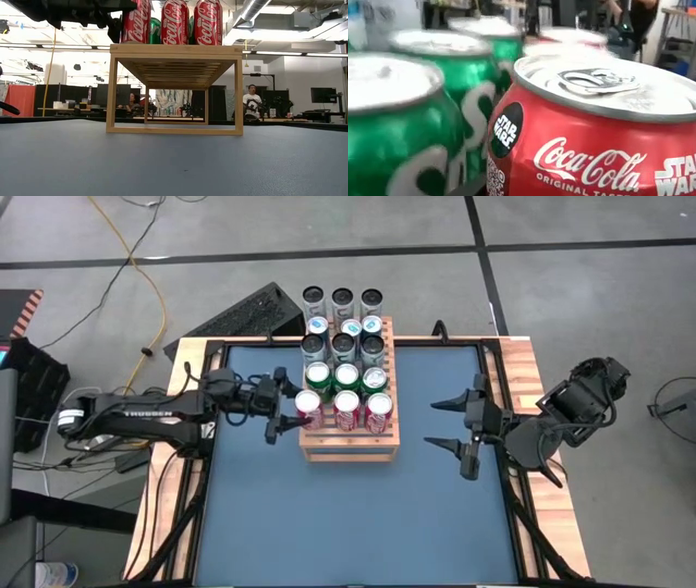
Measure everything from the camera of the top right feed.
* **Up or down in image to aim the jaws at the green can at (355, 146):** Up
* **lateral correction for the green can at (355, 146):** Left by 6.7 centimetres
